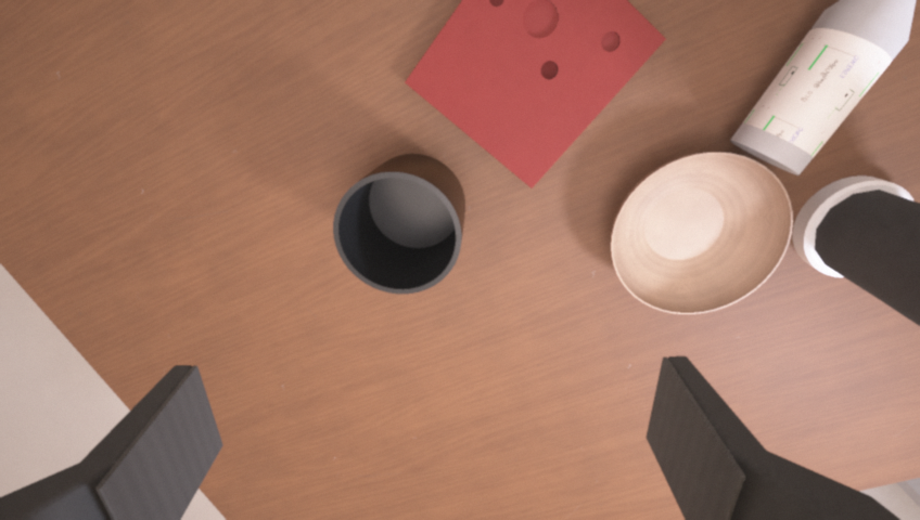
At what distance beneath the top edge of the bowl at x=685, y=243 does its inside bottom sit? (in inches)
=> 1.4
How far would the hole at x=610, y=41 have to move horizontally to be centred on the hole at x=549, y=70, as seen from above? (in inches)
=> 2.0
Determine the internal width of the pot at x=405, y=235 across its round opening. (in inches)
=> 3.7
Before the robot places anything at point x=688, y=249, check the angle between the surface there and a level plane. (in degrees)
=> 0
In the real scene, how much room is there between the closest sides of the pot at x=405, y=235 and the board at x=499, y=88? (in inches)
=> 1.4
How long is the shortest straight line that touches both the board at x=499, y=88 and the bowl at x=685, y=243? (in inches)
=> 2.5
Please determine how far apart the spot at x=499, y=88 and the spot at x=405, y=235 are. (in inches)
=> 6.4
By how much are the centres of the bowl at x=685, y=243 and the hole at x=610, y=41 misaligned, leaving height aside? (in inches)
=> 7.0
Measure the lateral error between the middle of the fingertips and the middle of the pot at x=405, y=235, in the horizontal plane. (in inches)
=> 3.5
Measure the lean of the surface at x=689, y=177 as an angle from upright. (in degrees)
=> 62
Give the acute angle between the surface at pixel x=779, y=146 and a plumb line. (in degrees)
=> 69
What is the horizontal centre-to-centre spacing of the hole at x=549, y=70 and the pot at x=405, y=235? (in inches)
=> 6.6
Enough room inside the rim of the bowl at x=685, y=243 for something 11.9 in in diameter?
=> no
